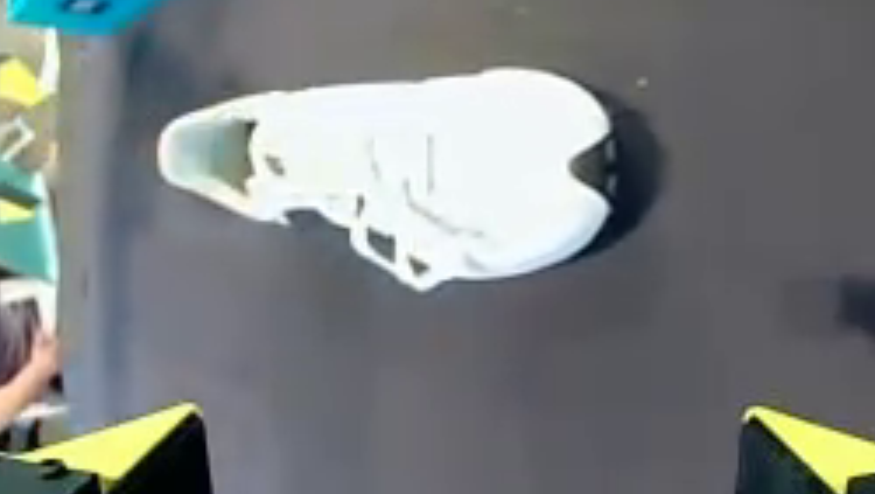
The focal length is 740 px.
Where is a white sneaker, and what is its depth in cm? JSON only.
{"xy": [463, 176], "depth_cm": 34.1}
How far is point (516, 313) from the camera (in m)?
0.400
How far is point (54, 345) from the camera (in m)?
1.546
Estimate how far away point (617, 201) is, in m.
0.361
